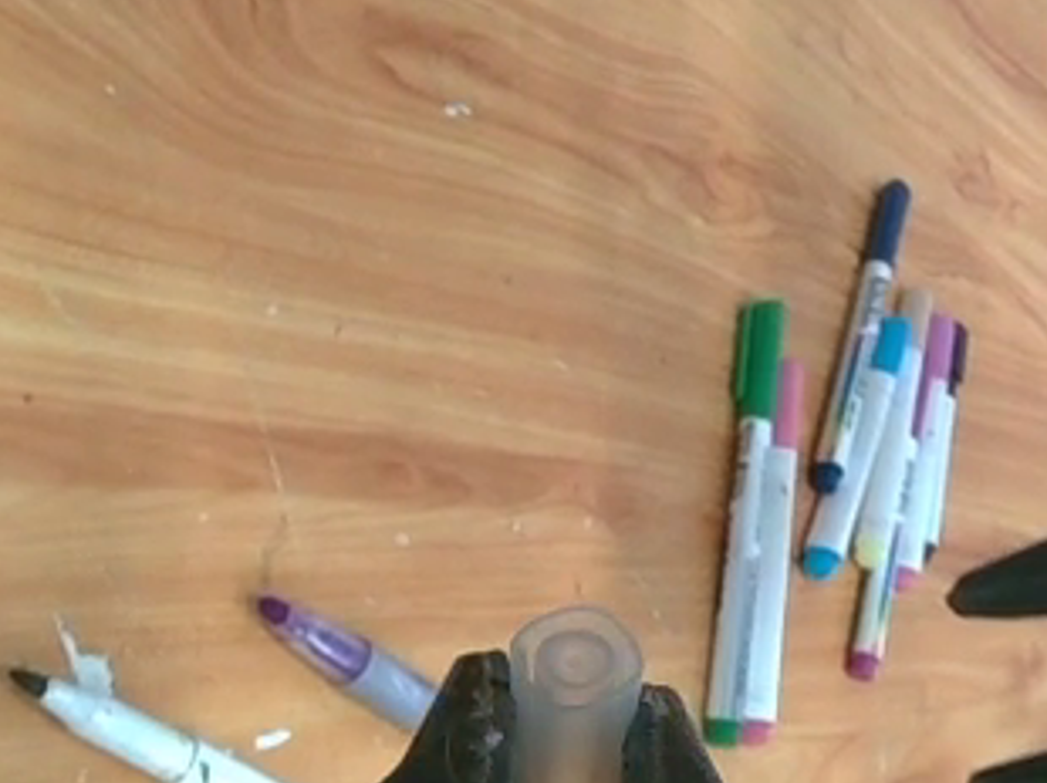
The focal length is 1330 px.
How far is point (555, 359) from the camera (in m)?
0.334
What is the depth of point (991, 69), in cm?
63.8
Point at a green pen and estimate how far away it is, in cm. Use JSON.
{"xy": [758, 345], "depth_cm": 40.8}
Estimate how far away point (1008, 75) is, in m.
0.658
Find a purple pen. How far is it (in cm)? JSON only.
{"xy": [346, 659], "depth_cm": 25.9}
